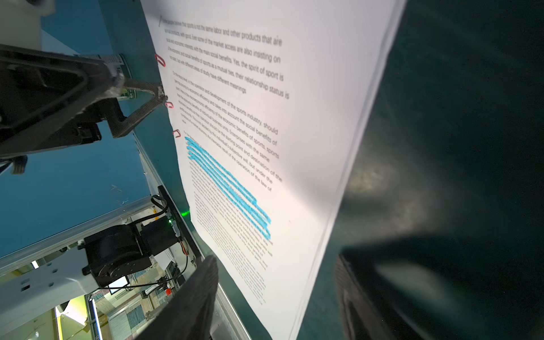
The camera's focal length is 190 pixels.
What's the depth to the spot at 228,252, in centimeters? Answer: About 22.8cm.
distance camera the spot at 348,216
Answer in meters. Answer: About 0.085m.
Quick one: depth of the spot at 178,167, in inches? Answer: About 11.3in.
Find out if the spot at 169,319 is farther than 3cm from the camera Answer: Yes.
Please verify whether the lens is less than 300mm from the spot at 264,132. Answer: Yes.
